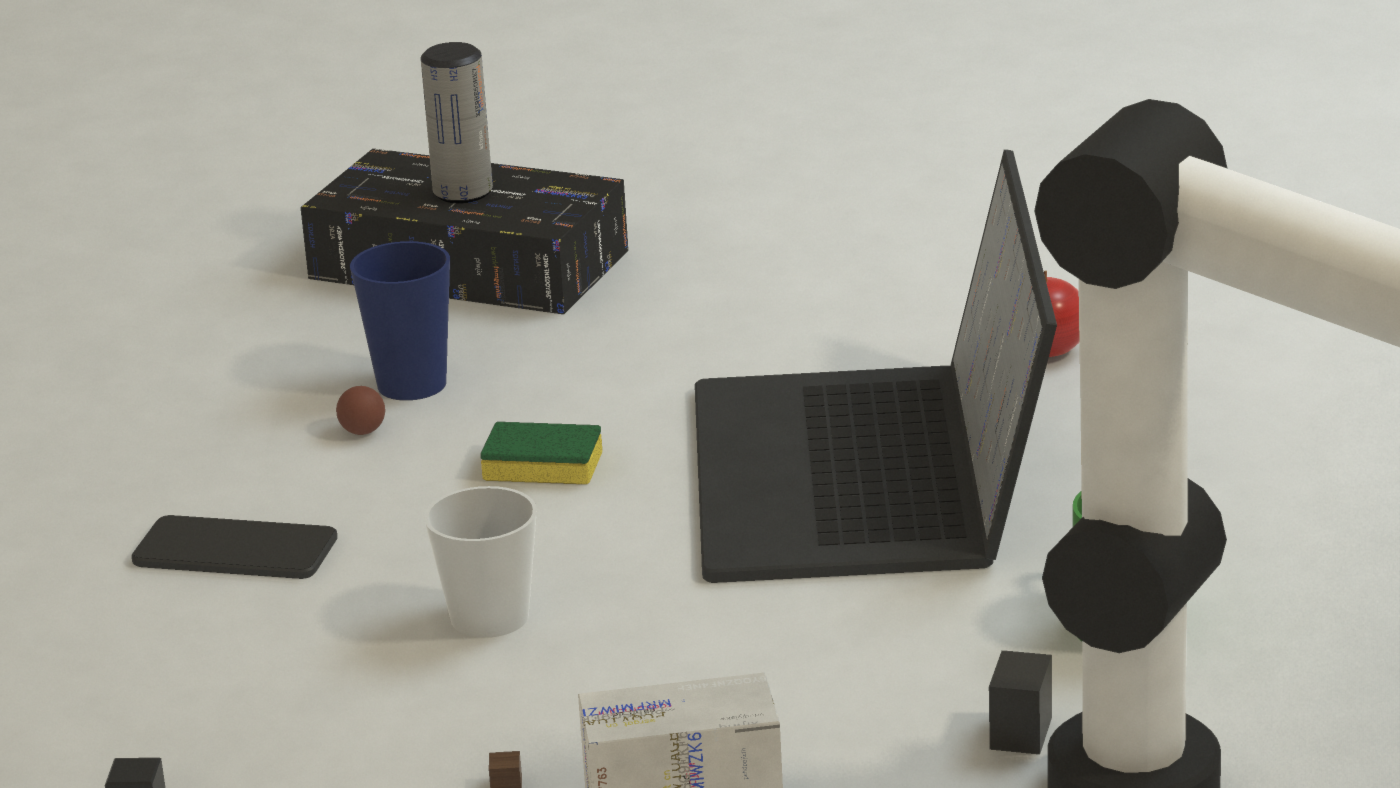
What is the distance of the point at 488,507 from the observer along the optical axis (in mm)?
2605

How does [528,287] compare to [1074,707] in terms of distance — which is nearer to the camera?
[1074,707]

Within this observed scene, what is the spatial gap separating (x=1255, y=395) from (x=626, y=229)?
613 millimetres

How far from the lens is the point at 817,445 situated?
2794 mm

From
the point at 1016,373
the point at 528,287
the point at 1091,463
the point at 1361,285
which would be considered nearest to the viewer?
the point at 1361,285

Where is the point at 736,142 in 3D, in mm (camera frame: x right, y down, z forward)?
(35, -240, 3382)

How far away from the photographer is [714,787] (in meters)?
2.332

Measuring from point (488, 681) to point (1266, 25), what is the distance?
1.405 metres

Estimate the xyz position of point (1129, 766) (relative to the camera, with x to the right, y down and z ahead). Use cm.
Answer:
(28.1, 24.3, 231.5)

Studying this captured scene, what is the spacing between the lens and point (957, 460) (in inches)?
108.73

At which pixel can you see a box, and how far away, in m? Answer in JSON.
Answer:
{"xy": [486, 239], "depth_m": 3.057}

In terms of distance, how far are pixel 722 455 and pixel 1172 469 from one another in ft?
2.067

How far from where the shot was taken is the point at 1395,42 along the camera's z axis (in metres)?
3.524

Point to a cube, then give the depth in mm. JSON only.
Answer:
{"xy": [505, 769], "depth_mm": 2385}

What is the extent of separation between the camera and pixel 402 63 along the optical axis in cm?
361.0

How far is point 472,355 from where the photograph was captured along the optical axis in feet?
9.838

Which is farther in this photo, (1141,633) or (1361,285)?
(1141,633)

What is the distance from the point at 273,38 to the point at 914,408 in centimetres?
111.8

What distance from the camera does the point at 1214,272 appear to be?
2129 mm
